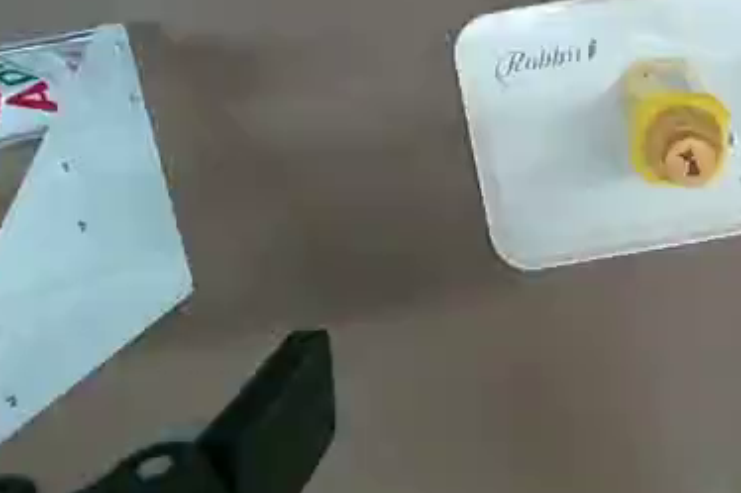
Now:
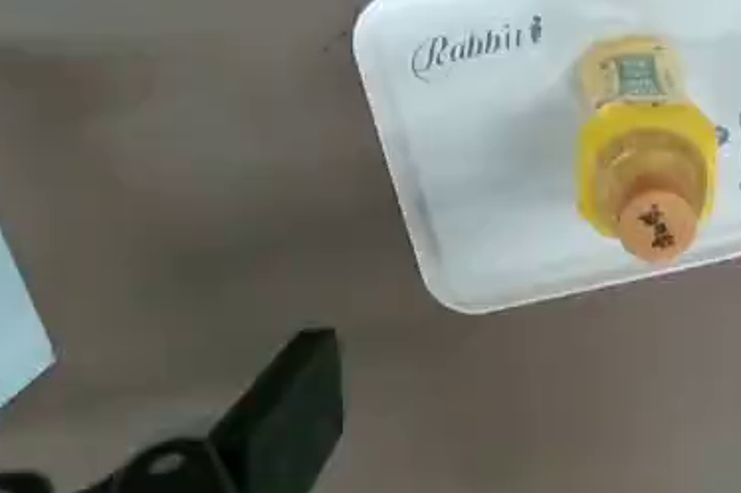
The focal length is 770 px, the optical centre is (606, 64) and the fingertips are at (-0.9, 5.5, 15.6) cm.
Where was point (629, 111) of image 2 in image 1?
[665, 97]
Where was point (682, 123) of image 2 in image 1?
[705, 105]
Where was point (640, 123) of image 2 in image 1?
[674, 104]
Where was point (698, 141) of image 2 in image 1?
[717, 117]
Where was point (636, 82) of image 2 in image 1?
[673, 82]
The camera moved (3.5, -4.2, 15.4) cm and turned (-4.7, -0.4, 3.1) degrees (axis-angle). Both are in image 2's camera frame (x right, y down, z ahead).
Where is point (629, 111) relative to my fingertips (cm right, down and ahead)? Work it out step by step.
Match in image 1: (665, 97)
Lens distortion: small
Without the rotation = (665, 97) rotated by (4.7, 0.4, -3.1) degrees = (670, 30)
Shift in y = 30 − 111 = -81 px
Pixels from centre = 30 − 64 = -34 px
Depth = (focal length × move down − pixels from centre × move ahead) ÷ shift = (770 × (-4.2) − (-34) × 15.4) ÷ (-81) = (-3234 − (-523.6)) ÷ (-81) = -2710.4 ÷ (-81) = 33.5 cm
Right of the camera = (x − centre x) × depth ÷ focal length = (629 − 606) × 33.5 ÷ 770 = 1.0 cm
Down from the camera = (y − centre y) × depth ÷ focal length = (111 − 64) × 33.5 ÷ 770 = 2.0 cm
From the fingertips = (right, down, depth) − fingertips = (1.0, 2.0, 33.5) − (-0.9, 5.5, 15.6) = (1.9, -3.5, 17.9) cm
Between the fingers? no
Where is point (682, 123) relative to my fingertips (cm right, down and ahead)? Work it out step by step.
Match in image 1: (705, 105)
Lens distortion: small
Without the rotation = (705, 105) rotated by (4.7, 0.4, -3.1) degrees = (711, 36)
Shift in y = 36 − 123 = -87 px
Pixels from centre = 36 − 64 = -28 px
Depth = (focal length × move down − pixels from centre × move ahead) ÷ shift = (770 × (-4.2) − (-28) × 15.4) ÷ (-87) = (-3234 − (-431.2)) ÷ (-87) = -2802.8 ÷ (-87) = 32.2 cm
Right of the camera = (x − centre x) × depth ÷ focal length = (682 − 606) × 32.2 ÷ 770 = 3.2 cm
Down from the camera = (y − centre y) × depth ÷ focal length = (123 − 64) × 32.2 ÷ 770 = 2.5 cm
From the fingertips = (right, down, depth) − fingertips = (3.2, 2.5, 32.2) − (-0.9, 5.5, 15.6) = (4.1, -3.0, 16.6) cm
Between the fingers? no
